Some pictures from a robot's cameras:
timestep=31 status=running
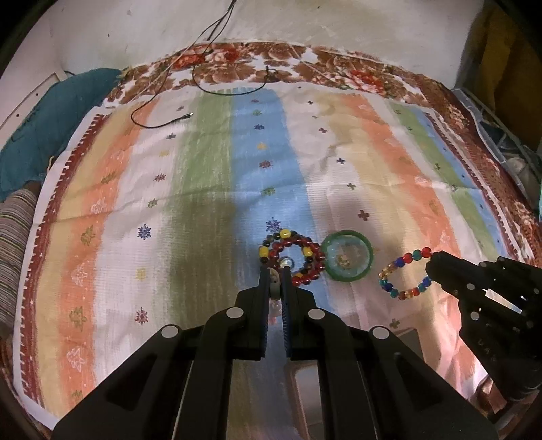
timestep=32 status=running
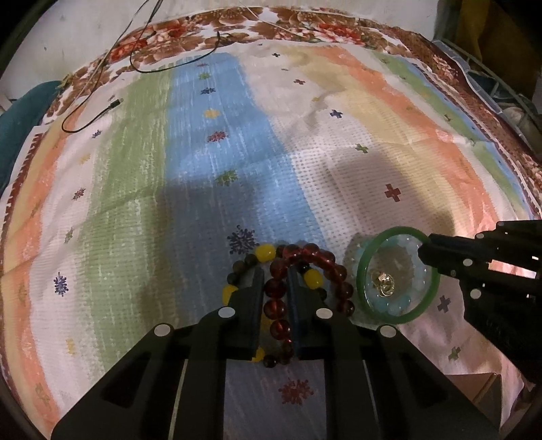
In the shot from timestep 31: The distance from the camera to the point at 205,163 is 34.1 centimetres.
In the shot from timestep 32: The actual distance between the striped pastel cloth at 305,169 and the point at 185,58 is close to 41.4 centimetres.
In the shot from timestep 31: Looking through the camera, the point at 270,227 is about 29.0 centimetres away.
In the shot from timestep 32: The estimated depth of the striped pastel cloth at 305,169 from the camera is 18.0 centimetres.
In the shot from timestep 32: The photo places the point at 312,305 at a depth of 8.2 centimetres.
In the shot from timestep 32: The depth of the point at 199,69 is 28.4 centimetres.
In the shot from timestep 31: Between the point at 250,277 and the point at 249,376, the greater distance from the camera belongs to the point at 250,277.
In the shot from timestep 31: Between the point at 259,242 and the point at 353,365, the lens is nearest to the point at 353,365.
